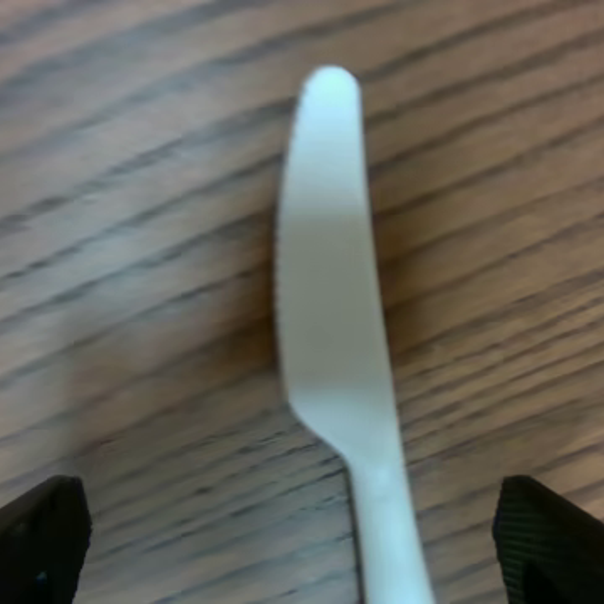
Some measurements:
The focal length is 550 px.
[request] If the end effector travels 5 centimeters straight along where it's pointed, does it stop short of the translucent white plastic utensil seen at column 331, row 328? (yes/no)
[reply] No.
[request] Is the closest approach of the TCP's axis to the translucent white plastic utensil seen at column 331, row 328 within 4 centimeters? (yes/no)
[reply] Yes.
